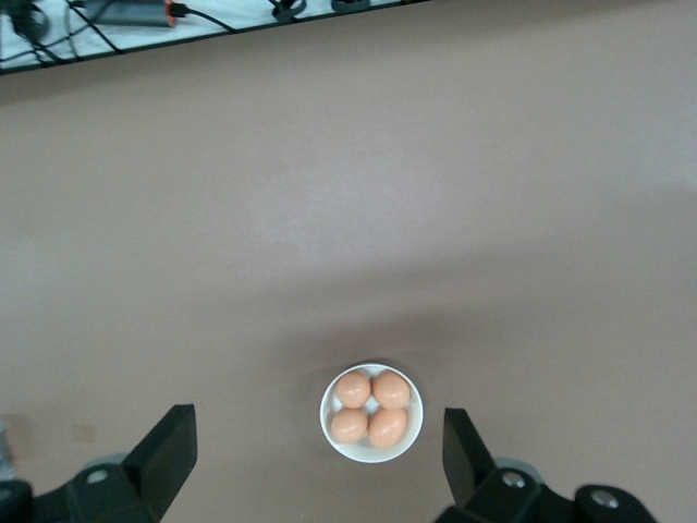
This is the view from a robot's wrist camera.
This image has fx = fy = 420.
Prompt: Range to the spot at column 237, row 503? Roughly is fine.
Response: The camera is 54 cm from the spot at column 237, row 503.

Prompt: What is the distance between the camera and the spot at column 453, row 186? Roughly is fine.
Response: Approximately 52 cm.

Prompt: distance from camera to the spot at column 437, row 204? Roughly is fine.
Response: The depth is 52 cm.

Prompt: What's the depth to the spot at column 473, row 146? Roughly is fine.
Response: It's about 51 cm away.

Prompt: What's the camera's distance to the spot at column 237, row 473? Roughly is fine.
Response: Roughly 54 cm from the viewpoint.

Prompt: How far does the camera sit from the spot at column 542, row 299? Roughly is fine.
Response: It's roughly 53 cm from the lens.

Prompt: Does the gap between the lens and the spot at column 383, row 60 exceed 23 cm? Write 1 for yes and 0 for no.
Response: 1

